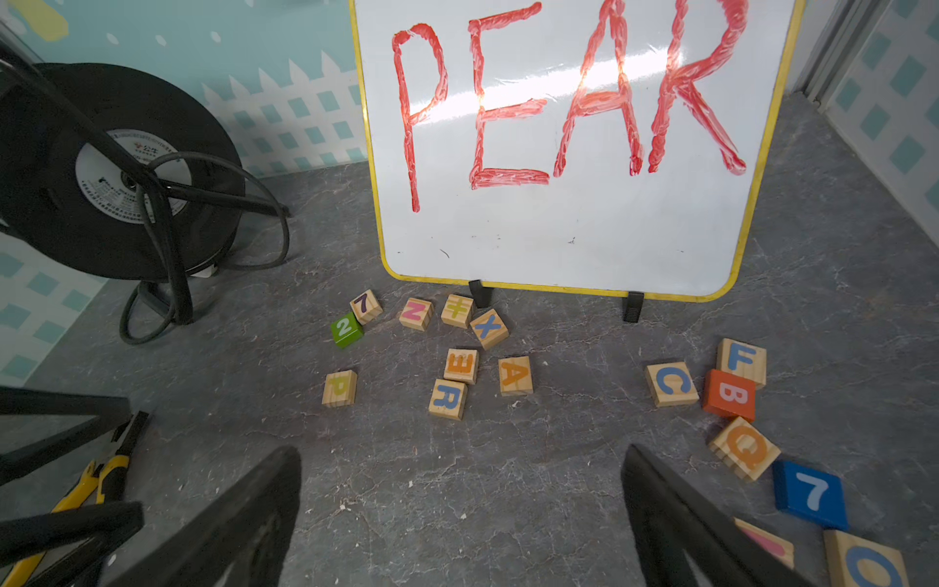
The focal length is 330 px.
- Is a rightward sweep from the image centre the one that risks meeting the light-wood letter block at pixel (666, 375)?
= yes
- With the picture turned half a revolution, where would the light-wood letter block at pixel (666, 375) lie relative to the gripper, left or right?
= left
